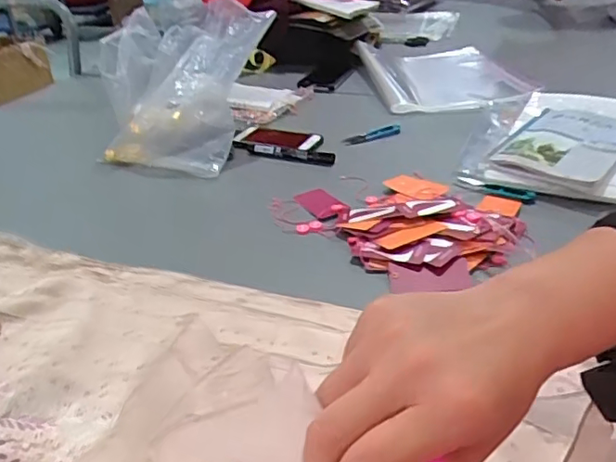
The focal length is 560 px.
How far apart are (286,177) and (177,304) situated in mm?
325

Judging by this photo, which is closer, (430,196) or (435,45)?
(430,196)

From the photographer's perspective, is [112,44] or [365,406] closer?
[365,406]

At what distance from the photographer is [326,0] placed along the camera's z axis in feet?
3.991

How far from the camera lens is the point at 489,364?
0.245 m

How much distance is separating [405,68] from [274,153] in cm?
51.5

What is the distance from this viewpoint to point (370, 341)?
255 mm

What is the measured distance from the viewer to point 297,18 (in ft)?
3.849

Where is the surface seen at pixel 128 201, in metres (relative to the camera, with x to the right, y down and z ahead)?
(-0.275, -0.045, 0.861)

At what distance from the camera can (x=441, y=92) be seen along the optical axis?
3.795ft

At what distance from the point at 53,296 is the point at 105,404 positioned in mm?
161

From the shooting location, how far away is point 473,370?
0.782ft

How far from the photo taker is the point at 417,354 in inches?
9.52

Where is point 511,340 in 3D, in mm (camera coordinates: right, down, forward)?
(96, 52, 266)

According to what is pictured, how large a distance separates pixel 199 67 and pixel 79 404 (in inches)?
21.49

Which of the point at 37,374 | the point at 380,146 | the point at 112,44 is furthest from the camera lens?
the point at 380,146

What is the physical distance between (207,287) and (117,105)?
417 millimetres

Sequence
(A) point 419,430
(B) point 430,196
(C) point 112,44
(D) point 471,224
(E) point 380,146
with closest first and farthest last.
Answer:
(A) point 419,430
(D) point 471,224
(B) point 430,196
(C) point 112,44
(E) point 380,146

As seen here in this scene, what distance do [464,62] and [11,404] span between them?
3.434ft

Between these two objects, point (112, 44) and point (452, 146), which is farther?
point (452, 146)

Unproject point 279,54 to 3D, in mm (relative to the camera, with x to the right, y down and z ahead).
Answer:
(-60, -378, 1203)

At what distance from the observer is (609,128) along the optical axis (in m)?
0.774

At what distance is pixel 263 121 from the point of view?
0.975m
